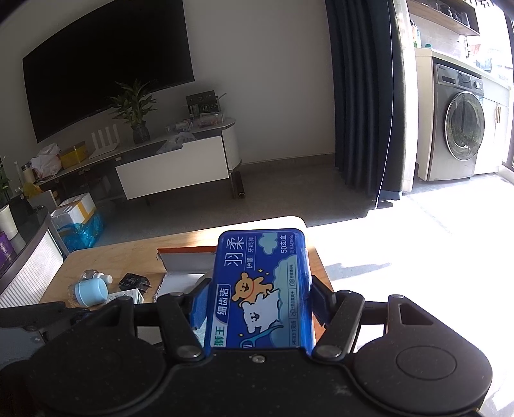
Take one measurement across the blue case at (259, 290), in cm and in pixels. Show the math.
Physical span ~ 5.2 cm
Opposite edges: (209, 290), (309, 291)
Span in the image = sqrt((309 - 209)**2 + (291 - 290)**2) = 100 px
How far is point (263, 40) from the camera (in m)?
1.144
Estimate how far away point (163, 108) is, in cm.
132.3
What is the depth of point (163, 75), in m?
1.165
